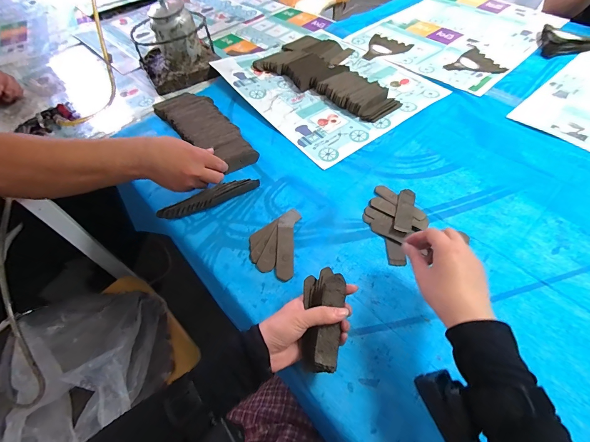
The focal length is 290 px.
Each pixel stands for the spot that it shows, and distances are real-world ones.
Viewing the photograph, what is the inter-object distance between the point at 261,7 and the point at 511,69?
0.79 meters

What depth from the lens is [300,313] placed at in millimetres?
332

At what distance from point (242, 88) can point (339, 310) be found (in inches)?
22.93

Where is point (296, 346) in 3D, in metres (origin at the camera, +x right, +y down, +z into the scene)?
(0.001, 0.150, 0.350)

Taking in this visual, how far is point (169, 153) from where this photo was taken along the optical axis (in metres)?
0.46

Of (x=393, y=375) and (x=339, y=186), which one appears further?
(x=339, y=186)

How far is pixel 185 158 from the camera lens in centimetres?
46.0

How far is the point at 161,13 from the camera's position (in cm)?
66.3

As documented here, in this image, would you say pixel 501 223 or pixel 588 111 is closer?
pixel 501 223

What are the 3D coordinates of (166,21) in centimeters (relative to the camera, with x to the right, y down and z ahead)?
(-29.2, -45.4, 66.2)

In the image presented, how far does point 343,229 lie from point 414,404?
249mm

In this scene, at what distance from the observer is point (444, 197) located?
1.658 feet

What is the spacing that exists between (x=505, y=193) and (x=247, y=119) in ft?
1.69

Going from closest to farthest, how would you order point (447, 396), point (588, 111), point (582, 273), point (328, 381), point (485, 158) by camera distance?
1. point (447, 396)
2. point (328, 381)
3. point (582, 273)
4. point (485, 158)
5. point (588, 111)

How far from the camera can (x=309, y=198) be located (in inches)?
20.30

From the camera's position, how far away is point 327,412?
0.34m

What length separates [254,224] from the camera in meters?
0.49

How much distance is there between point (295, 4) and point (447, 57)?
132.2 cm

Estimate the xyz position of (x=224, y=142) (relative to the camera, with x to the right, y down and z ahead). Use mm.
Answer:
(-143, -158, 588)

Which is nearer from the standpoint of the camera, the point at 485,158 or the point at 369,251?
the point at 369,251

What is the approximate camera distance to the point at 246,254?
0.46 meters

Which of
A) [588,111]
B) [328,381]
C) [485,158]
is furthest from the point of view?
[588,111]

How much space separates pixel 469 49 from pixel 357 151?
49.2cm
